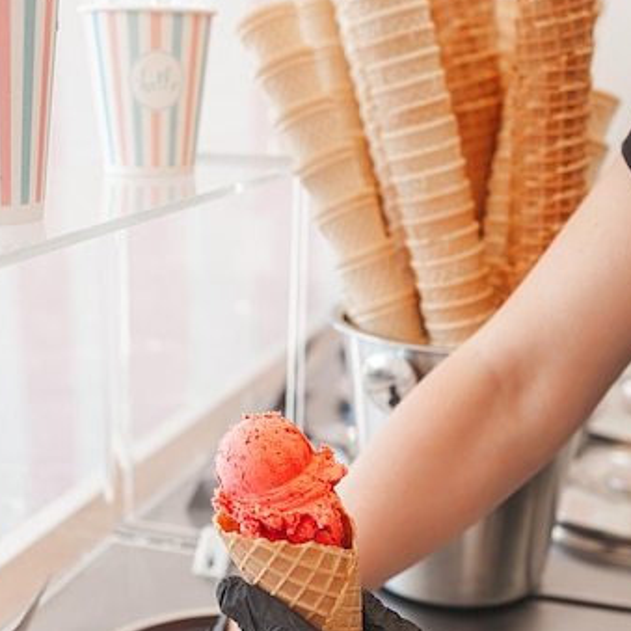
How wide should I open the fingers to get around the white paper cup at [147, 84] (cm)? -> 6.7 centimeters
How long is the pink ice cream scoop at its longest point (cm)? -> 7.5 centimeters
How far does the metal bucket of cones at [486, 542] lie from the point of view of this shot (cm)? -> 109.7 centimeters
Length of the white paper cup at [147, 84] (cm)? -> 9.9 centimeters
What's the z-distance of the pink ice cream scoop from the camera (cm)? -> 75.0 centimeters
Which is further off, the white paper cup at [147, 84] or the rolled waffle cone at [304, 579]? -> the white paper cup
